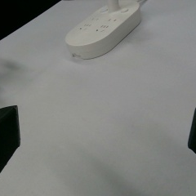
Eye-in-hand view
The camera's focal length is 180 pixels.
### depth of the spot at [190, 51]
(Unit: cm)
26.1 cm

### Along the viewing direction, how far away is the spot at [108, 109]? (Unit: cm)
22.8 cm

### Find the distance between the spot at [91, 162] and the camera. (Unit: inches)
7.3 in

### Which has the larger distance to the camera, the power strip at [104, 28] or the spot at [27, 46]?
The spot at [27, 46]

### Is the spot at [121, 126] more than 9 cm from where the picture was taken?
Yes

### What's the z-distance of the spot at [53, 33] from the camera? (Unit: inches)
17.7 in

